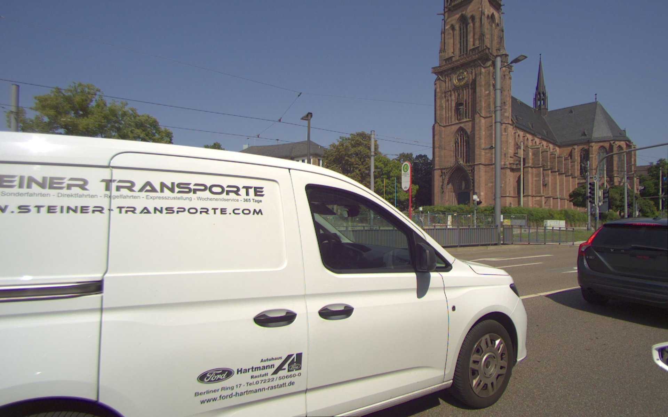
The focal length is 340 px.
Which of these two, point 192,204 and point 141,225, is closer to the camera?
point 141,225

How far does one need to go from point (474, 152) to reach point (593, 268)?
66637 millimetres

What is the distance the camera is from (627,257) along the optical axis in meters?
5.04

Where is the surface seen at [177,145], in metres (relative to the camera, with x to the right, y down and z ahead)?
(-0.88, -0.35, 1.89)

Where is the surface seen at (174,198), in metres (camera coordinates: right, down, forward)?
(-0.80, -0.06, 1.69)

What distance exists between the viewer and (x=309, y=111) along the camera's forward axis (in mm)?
2111

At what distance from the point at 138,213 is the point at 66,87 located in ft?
1.98

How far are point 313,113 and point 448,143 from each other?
249 ft

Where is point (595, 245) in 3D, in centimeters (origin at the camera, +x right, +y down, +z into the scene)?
(408, 53, 539)

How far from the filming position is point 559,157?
79.7 meters

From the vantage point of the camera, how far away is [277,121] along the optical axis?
6.31 feet

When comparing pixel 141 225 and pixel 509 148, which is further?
pixel 509 148

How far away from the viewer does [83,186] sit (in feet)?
5.00

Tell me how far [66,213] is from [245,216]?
2.43 feet

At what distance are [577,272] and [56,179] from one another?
20.9 ft

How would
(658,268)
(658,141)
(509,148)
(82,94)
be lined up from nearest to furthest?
(82,94) → (658,268) → (658,141) → (509,148)

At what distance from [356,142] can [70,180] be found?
7173cm

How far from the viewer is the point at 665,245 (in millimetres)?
4673

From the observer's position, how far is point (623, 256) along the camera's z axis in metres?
5.08

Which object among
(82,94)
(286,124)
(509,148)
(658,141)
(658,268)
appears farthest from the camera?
(509,148)

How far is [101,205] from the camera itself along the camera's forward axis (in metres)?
1.51

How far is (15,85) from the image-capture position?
141 cm

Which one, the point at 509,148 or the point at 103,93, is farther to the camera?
the point at 509,148
